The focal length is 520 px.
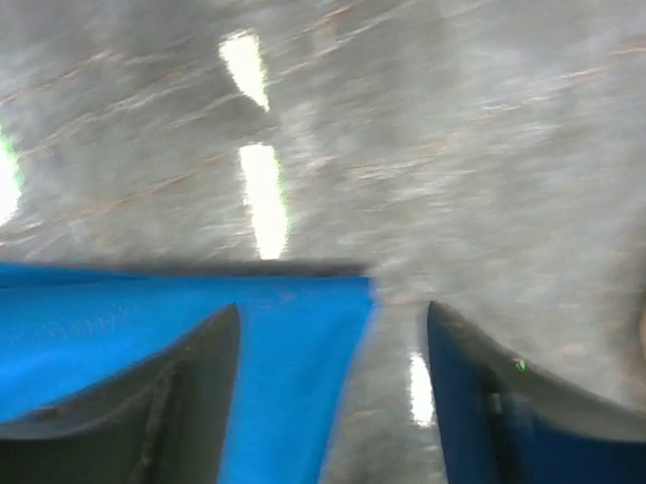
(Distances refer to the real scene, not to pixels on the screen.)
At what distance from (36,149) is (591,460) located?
0.592ft

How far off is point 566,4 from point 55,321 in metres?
0.25

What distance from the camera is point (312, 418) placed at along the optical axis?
0.898 ft

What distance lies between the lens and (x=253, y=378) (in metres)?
0.24

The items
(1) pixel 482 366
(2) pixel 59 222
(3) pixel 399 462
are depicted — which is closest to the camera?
(1) pixel 482 366

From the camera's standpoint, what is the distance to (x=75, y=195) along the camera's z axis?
0.18 meters

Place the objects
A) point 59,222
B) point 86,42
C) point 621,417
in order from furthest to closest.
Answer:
point 59,222, point 86,42, point 621,417

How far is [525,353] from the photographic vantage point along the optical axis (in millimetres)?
327

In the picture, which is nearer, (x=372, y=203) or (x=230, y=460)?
(x=372, y=203)

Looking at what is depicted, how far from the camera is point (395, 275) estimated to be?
0.26 metres

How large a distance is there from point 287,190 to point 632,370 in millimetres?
335

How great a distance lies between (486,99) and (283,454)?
0.21 m

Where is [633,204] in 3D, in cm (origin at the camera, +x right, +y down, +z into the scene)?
(18.2, -2.2, 29.6)

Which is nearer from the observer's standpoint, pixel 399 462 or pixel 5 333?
pixel 5 333

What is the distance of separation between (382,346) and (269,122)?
13.9 cm

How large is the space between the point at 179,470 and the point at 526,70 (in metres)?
0.21

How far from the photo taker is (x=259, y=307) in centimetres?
22.8

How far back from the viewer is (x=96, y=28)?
163 mm

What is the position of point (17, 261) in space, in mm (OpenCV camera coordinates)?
(-110, 7, 188)

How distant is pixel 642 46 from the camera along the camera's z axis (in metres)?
0.24

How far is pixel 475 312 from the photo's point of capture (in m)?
0.29

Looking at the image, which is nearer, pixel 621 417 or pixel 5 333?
pixel 621 417

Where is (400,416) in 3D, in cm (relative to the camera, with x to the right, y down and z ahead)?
(4.8, 10.7, 31.1)
